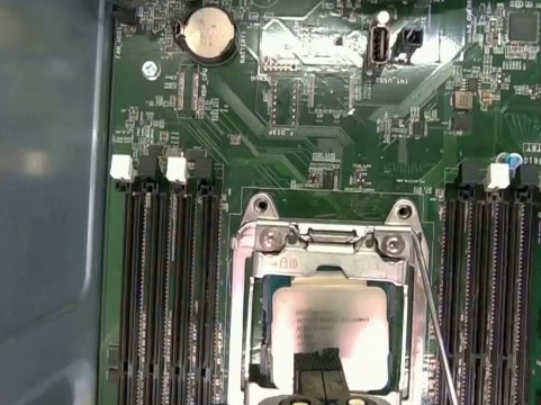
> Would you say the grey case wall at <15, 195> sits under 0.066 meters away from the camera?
no
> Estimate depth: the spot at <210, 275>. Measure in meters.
0.177
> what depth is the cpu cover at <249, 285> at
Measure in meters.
0.173
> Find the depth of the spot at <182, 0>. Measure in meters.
0.178
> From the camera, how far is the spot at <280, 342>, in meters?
0.168
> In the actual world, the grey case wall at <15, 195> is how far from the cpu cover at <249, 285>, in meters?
0.085
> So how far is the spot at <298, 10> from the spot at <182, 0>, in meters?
0.047
